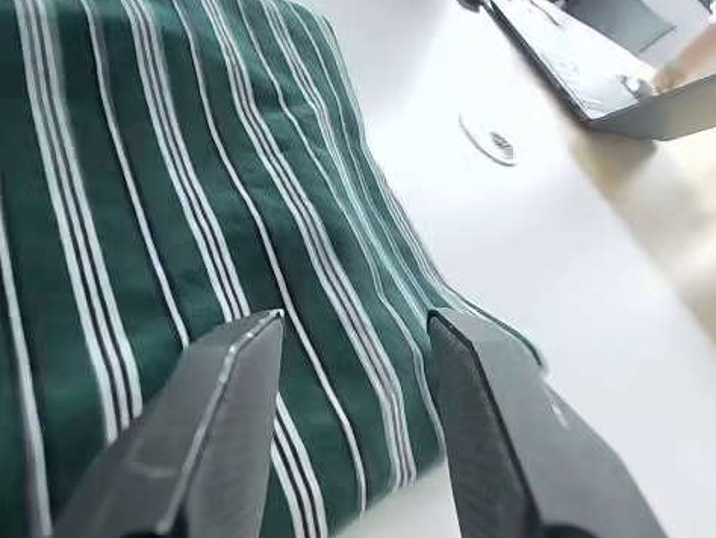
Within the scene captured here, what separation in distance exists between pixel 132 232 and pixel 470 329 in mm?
108

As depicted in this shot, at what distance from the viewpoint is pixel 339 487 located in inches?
5.00

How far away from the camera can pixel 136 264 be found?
0.440 ft

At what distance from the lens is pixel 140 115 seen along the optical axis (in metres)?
0.166

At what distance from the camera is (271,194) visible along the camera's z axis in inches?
6.97

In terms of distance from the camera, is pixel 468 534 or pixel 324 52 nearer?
pixel 468 534

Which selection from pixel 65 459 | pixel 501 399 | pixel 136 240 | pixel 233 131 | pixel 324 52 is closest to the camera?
pixel 501 399

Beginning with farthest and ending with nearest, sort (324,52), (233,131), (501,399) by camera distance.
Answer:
1. (324,52)
2. (233,131)
3. (501,399)

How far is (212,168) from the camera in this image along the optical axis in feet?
0.566

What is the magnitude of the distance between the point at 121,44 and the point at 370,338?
0.140 meters

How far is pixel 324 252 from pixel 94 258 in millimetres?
77

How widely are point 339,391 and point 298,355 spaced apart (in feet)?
0.058

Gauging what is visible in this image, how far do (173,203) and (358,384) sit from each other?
0.086 metres

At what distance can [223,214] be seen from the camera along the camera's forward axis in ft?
0.532

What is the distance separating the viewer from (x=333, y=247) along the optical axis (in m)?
0.179

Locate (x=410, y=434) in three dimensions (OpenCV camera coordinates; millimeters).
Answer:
(18, 55, 150)

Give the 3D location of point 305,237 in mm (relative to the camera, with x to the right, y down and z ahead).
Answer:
(-20, -12, 172)

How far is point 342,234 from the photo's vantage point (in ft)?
0.611

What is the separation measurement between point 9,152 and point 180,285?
6.0 centimetres

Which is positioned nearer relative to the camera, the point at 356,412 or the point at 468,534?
the point at 468,534

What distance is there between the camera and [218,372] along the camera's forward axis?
66mm

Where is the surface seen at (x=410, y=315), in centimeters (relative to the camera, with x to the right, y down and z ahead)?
(2.1, 1.9, 18.4)

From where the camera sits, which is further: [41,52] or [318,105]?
[318,105]
